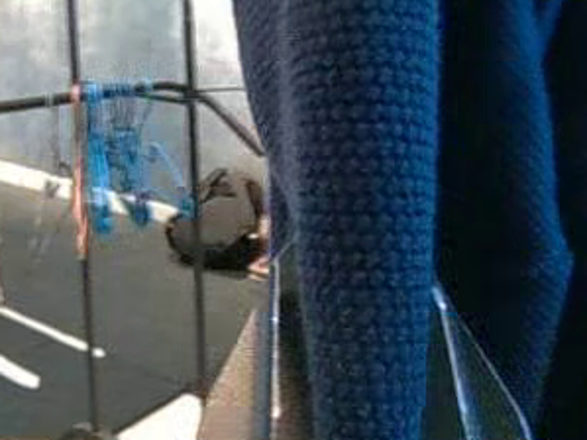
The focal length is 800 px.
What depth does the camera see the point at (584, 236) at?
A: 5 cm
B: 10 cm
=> B
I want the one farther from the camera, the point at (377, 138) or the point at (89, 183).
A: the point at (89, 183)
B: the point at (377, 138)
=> A
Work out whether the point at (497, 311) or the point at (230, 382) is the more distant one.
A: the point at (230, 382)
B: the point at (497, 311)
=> B
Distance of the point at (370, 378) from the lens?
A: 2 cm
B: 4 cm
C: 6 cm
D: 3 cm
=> C
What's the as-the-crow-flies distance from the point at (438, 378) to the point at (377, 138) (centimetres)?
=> 2 cm
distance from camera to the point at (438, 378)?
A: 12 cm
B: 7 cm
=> B
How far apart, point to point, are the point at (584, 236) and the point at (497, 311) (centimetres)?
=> 2 cm
